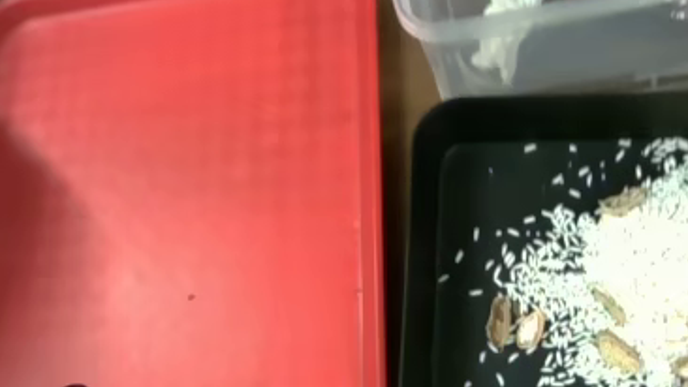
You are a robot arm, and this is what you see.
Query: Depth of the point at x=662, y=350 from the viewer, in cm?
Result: approx. 28.2 centimeters
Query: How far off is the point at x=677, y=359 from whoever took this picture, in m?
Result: approx. 0.279 meters
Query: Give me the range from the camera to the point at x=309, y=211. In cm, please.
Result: approx. 35.6 centimeters
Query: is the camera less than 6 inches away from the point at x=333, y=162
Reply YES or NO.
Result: NO
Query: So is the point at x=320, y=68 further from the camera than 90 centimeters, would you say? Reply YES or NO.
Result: NO
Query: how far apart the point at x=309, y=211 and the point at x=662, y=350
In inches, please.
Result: approx. 7.9 inches
